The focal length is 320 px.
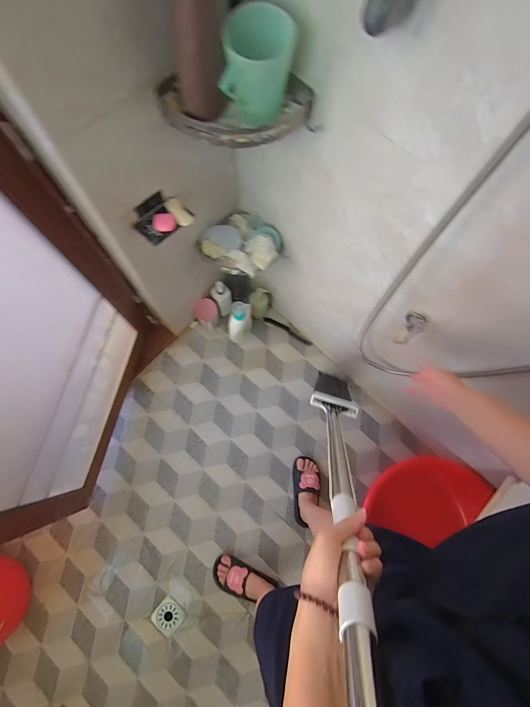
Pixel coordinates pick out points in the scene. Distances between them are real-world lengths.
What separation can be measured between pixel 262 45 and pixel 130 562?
138.1 cm

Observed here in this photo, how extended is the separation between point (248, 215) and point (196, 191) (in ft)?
0.757

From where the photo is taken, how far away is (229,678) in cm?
95.9

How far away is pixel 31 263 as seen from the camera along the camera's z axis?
70.0 centimetres

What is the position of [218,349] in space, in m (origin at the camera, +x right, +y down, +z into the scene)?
(-0.185, -0.013, 1.239)

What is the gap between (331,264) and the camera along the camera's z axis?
32.71 inches

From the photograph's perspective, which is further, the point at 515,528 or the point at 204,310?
the point at 204,310

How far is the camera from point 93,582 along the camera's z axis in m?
1.018

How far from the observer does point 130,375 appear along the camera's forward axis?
118.3 cm

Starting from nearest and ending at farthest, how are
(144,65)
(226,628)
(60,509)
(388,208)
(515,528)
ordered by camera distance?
(515,528) < (144,65) < (388,208) < (60,509) < (226,628)

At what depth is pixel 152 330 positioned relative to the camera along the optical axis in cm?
119.5

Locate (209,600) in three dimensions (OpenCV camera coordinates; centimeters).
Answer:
(-18.7, 82.5, 102.4)

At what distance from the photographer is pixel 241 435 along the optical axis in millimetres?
1160

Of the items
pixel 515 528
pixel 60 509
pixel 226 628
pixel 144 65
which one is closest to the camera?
pixel 515 528

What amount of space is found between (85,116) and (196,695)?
4.965 feet

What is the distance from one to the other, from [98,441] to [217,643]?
755mm

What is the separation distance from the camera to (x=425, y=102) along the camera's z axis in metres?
0.446

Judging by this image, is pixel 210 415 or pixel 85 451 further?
pixel 210 415

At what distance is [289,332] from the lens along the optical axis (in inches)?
49.82

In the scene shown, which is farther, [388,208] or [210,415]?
[210,415]

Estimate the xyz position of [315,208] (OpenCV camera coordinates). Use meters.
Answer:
(0.114, -0.325, 0.721)

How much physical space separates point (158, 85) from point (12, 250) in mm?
449

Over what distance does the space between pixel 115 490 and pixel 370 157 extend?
47.64 inches
